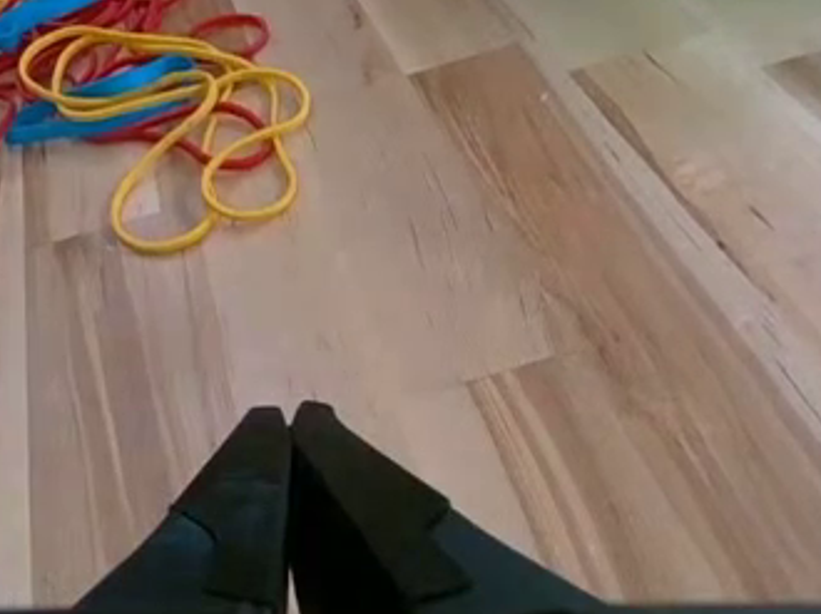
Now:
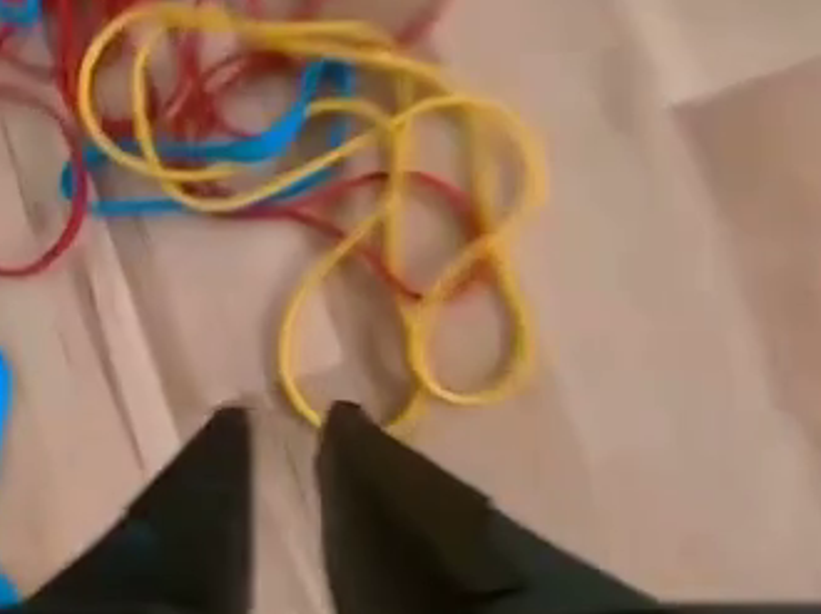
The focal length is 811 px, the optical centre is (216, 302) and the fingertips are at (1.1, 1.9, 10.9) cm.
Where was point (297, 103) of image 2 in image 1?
[159, 71]
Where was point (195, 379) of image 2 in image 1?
[50, 227]
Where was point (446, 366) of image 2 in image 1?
[232, 198]
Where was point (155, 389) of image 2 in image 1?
[19, 233]
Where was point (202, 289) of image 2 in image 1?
[72, 183]
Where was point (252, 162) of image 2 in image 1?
[122, 94]
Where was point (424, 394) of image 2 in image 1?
[211, 214]
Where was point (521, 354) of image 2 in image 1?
[290, 191]
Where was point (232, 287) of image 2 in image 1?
[94, 182]
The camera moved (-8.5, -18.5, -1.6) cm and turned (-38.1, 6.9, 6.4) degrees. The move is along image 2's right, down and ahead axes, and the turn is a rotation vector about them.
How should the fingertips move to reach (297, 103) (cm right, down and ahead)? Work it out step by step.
Match in image 1: (159, 71)
Lens distortion: small
With the camera's turn undone = (159, 71) rotated by (38.1, -6.9, -6.4) degrees = (-102, -810)
Shift in y = -810 - 103 = -913 px
Pixels from centre = -810 - 302 = -1112 px
Depth = (focal length * move down - pixels from centre * move ahead) / shift = (811 * (-18.5) - (-1112) * (-1.6)) / (-913) = (-15003.5 - 1779.2) / (-913) = -16782.7 / (-913) = 18.4 cm
Right of the camera = (x - centre x) * depth / focal length = (297 - 216) * 18.4 / 811 = 1.8 cm
Down from the camera = (y - centre y) * depth / focal length = (103 - 302) * 18.4 / 811 = -4.5 cm
From the fingertips = (right, down, depth) - fingertips = (1.8, -4.5, 18.4) - (1.1, 1.9, 10.9) = (0.7, -6.4, 7.5) cm
Between the fingers? no
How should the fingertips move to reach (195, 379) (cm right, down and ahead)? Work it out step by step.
Match in image 1: (50, 227)
Lens distortion: small
With the camera's turn undone = (50, 227) rotated by (38.1, -6.9, -6.4) degrees = (-191, -444)
Shift in y = -444 - 379 = -823 px
Pixels from centre = -444 - 302 = -746 px
Depth = (focal length * move down - pixels from centre * move ahead) / shift = (811 * (-18.5) - (-746) * (-1.6)) / (-823) = (-15003.5 - 1193.6) / (-823) = -16197.1 / (-823) = 19.7 cm
Right of the camera = (x - centre x) * depth / focal length = (195 - 216) * 19.7 / 811 = -0.5 cm
Down from the camera = (y - centre y) * depth / focal length = (379 - 302) * 19.7 / 811 = 1.9 cm
From the fingertips = (right, down, depth) - fingertips = (-0.5, 1.9, 19.7) - (1.1, 1.9, 10.9) = (-1.6, 0.0, 8.8) cm
Between the fingers? no
